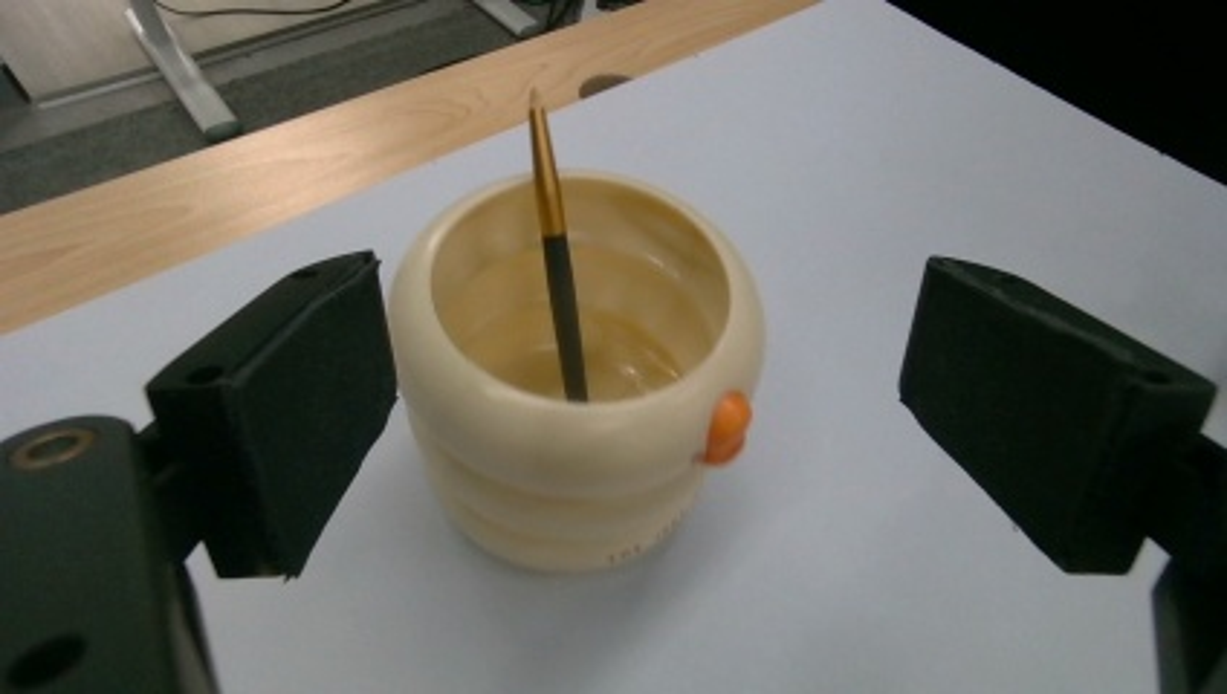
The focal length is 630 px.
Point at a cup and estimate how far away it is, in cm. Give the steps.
Position in the image: (565, 478)
Edges: (410, 410), (761, 322)
Size in pixels = √((761 − 410)² + (410 − 322)²) = 362 px
True size ≈ 9.3 cm
Depth = focal length × true size ÷ size in pixels = 630 × 9.3 ÷ 362 = 16.2 cm
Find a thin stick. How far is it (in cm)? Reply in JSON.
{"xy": [557, 250], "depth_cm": 16.7}
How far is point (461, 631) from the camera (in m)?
0.203
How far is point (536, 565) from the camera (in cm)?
20.2
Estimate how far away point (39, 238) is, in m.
0.301
